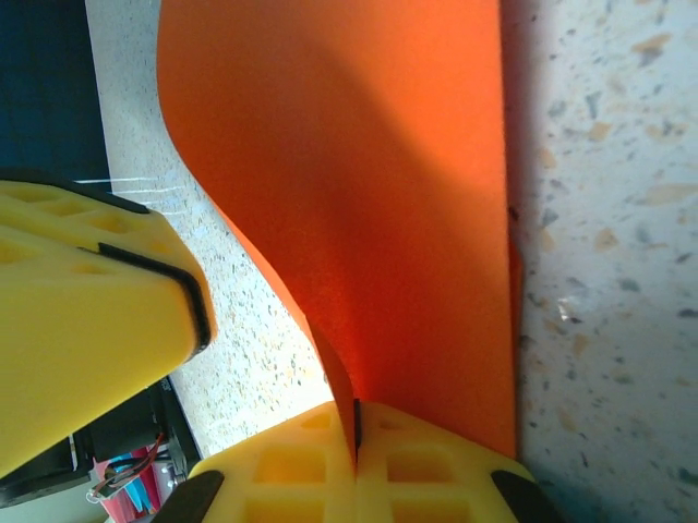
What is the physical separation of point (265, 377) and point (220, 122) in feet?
0.323

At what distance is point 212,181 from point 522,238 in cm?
7.4

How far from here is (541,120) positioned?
5.5 centimetres

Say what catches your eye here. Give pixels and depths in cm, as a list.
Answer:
- sheet [382,196]: 7.7 cm

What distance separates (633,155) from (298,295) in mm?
65

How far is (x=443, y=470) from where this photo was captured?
68 millimetres

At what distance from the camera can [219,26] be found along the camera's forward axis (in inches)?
4.02

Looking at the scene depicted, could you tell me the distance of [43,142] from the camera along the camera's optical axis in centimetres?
51.7

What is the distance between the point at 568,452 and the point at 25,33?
2.088 ft

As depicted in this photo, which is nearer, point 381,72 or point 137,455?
point 381,72

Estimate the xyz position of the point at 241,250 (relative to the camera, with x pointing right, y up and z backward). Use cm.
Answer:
(-4.2, 0.6, -16.3)

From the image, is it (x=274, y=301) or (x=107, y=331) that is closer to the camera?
(x=107, y=331)

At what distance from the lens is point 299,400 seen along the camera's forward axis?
0.139m

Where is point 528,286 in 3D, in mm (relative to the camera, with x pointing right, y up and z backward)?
(25, -3, -61)

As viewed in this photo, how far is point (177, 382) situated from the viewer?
0.350 meters

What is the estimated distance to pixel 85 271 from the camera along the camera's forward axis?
0.068 meters

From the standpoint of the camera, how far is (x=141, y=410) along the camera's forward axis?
0.372 m
